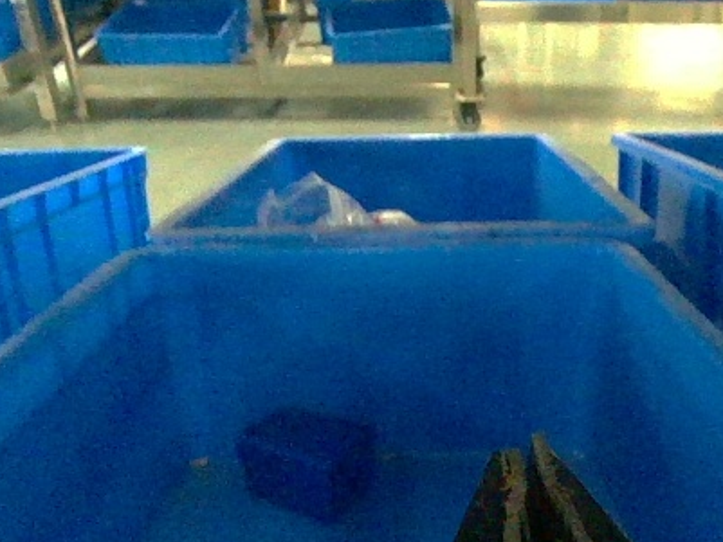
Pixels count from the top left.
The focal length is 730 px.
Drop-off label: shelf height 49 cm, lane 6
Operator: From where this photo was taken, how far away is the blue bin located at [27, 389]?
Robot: 13.3 inches.
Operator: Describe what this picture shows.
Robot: A gripper reaches into a large blue bin holding a dark blue box-shaped object, with more blue bins around it, one containing something in clear plastic, and metal racks behind.
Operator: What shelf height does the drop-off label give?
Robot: 49 cm
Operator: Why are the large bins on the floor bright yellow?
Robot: They're blue, not yellow.
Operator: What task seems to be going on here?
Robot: Picking or sorting items in bins.
